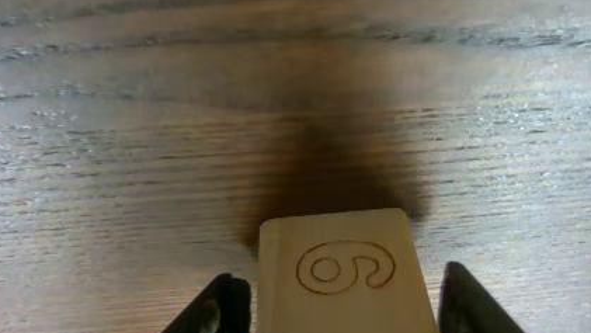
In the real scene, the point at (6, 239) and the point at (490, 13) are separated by 3.9 inches, point to point.
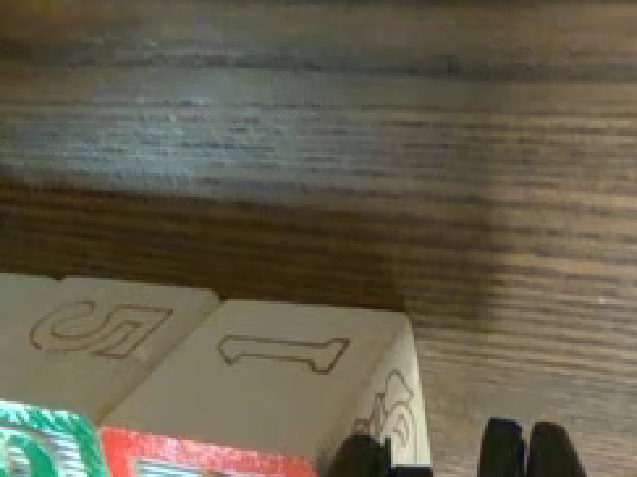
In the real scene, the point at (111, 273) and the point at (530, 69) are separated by 3.0 inches, point to point.
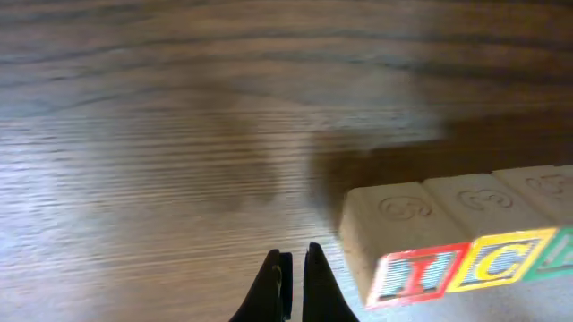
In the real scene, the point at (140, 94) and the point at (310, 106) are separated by 1.8 inches, point to point.
